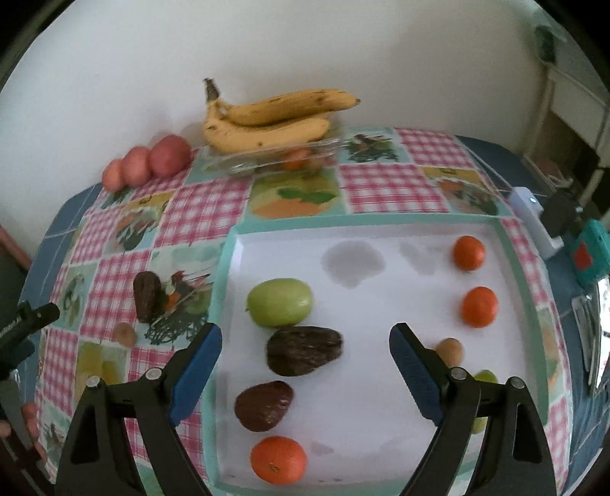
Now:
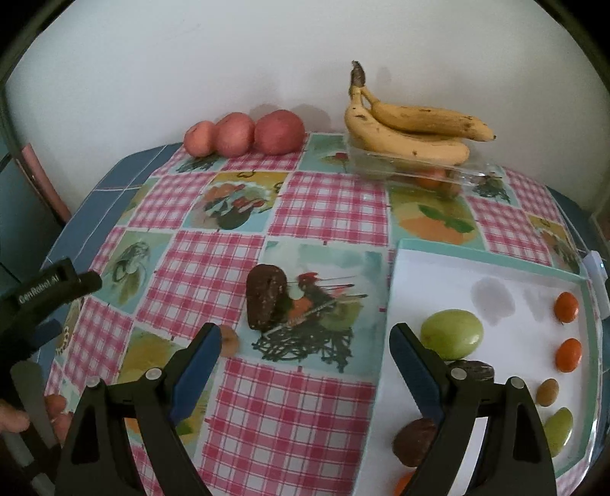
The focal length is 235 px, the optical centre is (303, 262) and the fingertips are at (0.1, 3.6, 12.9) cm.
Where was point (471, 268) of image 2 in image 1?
[323, 236]
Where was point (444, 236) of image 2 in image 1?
[296, 211]
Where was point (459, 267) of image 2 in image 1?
[307, 238]
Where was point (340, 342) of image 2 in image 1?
[199, 323]
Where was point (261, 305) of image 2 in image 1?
[141, 303]
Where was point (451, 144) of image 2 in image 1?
[304, 123]
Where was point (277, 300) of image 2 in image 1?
[153, 299]
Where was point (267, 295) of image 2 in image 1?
[142, 297]
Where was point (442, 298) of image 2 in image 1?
[286, 271]
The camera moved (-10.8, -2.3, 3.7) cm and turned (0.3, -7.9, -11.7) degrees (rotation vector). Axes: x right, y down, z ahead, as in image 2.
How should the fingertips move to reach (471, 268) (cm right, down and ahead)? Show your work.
In image 1: (323, 236)
Lens distortion: too large to triangulate
Depth by eye ≈ 18.1 cm
Right of the camera ≈ 15.9 cm
Down from the camera ≈ 0.6 cm
Offset = (right, down, depth) − fingertips = (15.9, 0.6, 18.1) − (0.1, 3.6, 12.9) = (15.8, -3.0, 5.2) cm
Between the fingers? no
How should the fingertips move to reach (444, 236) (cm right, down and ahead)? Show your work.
In image 1: (296, 211)
Lens distortion: too large to triangulate
Depth by eye ≈ 21.2 cm
Right of the camera ≈ 14.7 cm
Down from the camera ≈ -2.7 cm
Offset = (right, down, depth) − fingertips = (14.7, -2.7, 21.2) − (0.1, 3.6, 12.9) = (14.6, -6.3, 8.3) cm
Between the fingers? no
